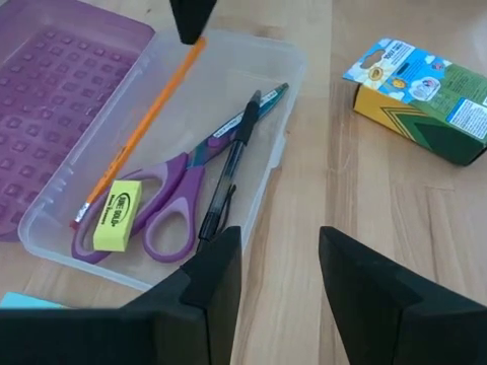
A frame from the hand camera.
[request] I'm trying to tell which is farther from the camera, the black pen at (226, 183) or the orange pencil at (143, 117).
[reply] orange pencil
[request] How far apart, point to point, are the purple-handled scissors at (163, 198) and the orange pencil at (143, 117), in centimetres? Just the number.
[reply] 8.6
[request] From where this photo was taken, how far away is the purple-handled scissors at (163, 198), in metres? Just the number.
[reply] 0.225
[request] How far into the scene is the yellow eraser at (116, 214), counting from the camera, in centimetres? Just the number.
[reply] 20.7
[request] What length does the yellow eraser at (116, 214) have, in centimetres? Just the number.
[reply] 4.8
